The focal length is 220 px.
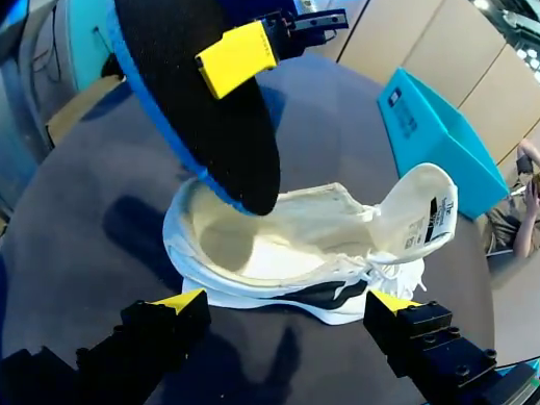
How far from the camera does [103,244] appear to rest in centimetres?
19.5

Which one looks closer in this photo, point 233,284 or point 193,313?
point 193,313

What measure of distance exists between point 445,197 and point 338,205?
8.1 centimetres

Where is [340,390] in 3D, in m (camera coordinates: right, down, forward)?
(0.073, 0.205, 0.164)

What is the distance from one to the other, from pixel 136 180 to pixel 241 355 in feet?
0.789

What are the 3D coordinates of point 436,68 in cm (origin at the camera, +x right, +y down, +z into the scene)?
(147.2, -127.0, 128.2)

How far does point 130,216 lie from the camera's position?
0.222m

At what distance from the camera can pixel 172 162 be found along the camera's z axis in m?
0.277

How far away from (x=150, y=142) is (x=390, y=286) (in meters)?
0.363

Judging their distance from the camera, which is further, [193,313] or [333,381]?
[333,381]

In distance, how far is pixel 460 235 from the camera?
34.9cm

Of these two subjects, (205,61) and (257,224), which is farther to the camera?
(257,224)

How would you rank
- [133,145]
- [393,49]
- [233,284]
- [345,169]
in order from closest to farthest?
[233,284]
[133,145]
[345,169]
[393,49]

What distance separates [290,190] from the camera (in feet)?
0.971

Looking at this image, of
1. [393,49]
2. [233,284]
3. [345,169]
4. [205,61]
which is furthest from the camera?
[393,49]

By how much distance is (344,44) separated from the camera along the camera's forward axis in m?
1.379

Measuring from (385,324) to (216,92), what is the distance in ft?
0.382

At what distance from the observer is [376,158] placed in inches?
15.45

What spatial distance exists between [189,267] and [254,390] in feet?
0.467

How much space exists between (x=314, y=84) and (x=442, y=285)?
1.789ft

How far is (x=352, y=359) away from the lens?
187 millimetres

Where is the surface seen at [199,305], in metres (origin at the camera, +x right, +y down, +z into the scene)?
(-0.035, 0.049, 0.095)

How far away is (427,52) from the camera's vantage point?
1.206 m
